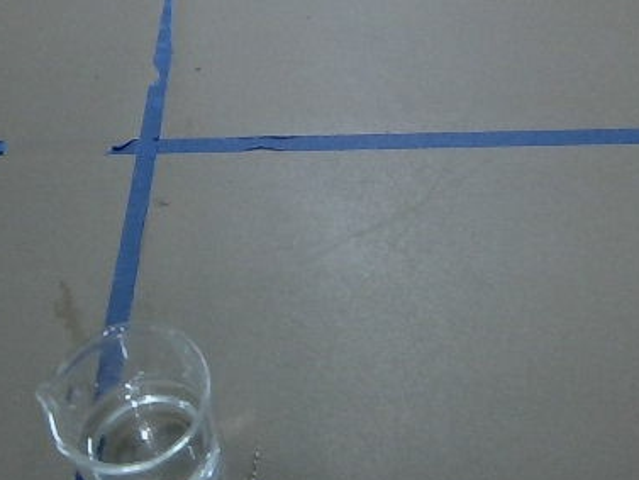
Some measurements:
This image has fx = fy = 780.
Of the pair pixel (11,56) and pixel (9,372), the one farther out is pixel (11,56).
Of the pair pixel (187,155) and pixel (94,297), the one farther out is pixel (187,155).
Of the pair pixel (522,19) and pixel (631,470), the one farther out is pixel (522,19).
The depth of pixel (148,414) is 0.295 m.
